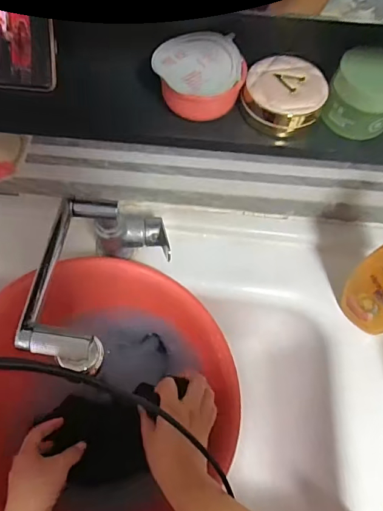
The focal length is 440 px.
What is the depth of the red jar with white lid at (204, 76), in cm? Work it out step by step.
Endpoints: (151, 68), (247, 68)
Physical span ≈ 8.4 cm
Span in the image = 247 − 151 = 96 px
Depth = focal length × physical span / span in the image = 440 × 8.4 / 96 = 38.5 cm
